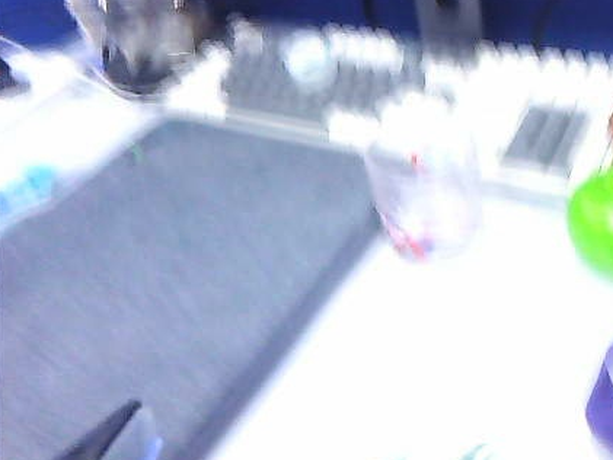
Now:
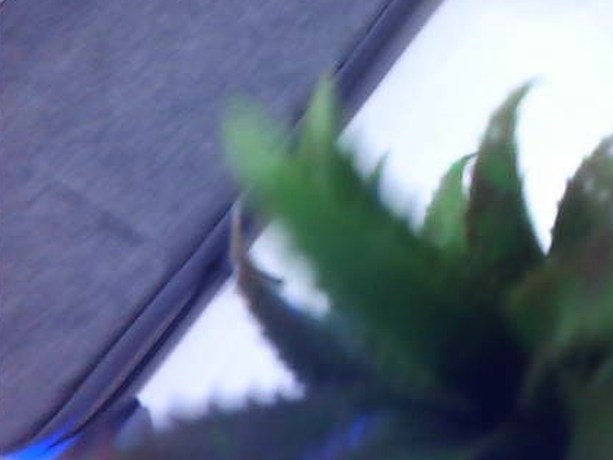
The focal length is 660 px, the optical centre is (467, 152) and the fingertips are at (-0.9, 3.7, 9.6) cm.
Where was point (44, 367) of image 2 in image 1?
out of view
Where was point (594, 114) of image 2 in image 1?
[475, 369]
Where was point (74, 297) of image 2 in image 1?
out of view
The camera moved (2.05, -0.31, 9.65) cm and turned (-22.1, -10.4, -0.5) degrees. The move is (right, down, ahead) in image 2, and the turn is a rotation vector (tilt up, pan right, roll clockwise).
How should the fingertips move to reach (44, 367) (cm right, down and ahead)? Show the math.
Same point in image 1: out of view, so can't triangulate
Estimated depth ~ 28.5 cm
Right of the camera ~ -18.1 cm
Down from the camera ~ 9.3 cm
Offset = (right, down, depth) - fingertips = (-18.1, 9.3, 28.5) - (-0.9, 3.7, 9.6) = (-17.2, 5.6, 18.9) cm
Would the fingertips close on that exact spot? no
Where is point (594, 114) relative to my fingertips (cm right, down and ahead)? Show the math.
Same point in image 1: (475, 369)
Lens distortion: small
Without the rotation = (475, 369) rotated by (22.1, 10.4, 0.5) degrees = (594, 108)
Shift in y = 108 - 114 = -6 px, too small to triangulate
Estimated depth ~ 31.8 cm
Right of the camera = (x - centre x) * depth / focal length = (594 - 467) * 31.8 / 660 = 6.1 cm
Down from the camera = (y - centre y) * depth / focal length = (114 - 152) * 31.8 / 660 = -1.8 cm
Offset = (right, down, depth) - fingertips = (6.1, -1.8, 31.8) - (-0.9, 3.7, 9.6) = (7.0, -5.5, 22.2) cm
Would the fingertips close on that exact spot? no
